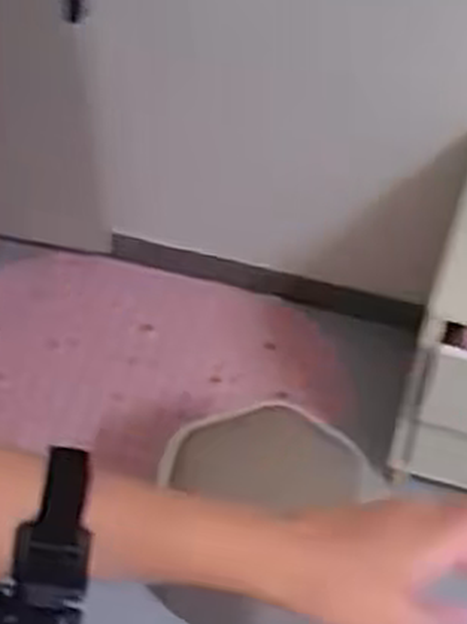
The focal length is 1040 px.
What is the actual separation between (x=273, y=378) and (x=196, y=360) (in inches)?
5.26

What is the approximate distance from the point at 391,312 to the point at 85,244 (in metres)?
0.542

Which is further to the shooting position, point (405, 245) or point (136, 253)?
point (136, 253)

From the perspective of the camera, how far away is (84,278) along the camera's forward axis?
1.813 meters

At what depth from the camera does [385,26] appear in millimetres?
1161

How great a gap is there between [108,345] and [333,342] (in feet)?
1.237

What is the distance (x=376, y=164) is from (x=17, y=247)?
0.722 metres

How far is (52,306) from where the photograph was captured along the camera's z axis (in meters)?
1.775

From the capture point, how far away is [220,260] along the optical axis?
1.892 meters

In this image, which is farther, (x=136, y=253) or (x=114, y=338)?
(x=136, y=253)

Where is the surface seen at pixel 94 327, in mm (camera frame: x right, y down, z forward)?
(-236, 27, 1772)

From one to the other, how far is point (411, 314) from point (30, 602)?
134.2 cm

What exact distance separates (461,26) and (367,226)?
436 mm

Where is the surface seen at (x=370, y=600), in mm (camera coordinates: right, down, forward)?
(64, 135, 479)

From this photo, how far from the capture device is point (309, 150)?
4.588 ft

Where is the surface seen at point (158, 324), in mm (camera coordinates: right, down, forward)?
(-127, 23, 1777)

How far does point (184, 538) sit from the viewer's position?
48.3 centimetres

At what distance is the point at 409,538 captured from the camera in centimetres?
47.9

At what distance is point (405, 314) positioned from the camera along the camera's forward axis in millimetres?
1771

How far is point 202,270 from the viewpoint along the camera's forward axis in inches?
75.66
